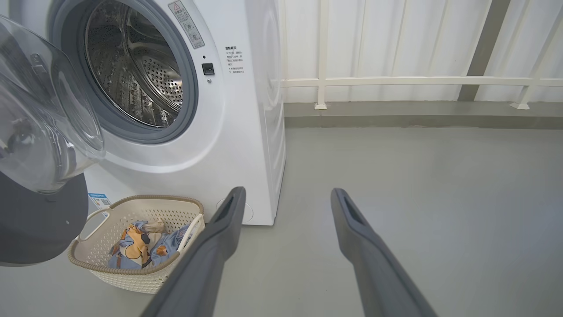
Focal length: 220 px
Operator: Please report the distance between the lens and the point at <306, 99>. In millimeters, please.
Robot: The point at <306, 99> sits about 1321 mm away.
Operator: Please report the distance between the lens and the point at <368, 79>. In millimeters, please.
Robot: The point at <368, 79> sits about 1163 mm away.
Operator: Please report the distance between the lens and the point at <259, 31>. In millimeters, please.
Robot: The point at <259, 31> sits about 428 mm away.
Operator: Please report the distance between the lens and the point at <437, 181>. In millimeters, please.
Robot: The point at <437, 181> sits about 769 mm away.
Operator: Please report the distance between the lens and the point at <435, 186>. In millimeters, please.
Robot: The point at <435, 186> sits about 746 mm away.
Operator: Please report the distance between the lens and the point at <138, 68>. In millimeters, please.
Robot: The point at <138, 68> sits about 701 mm away.
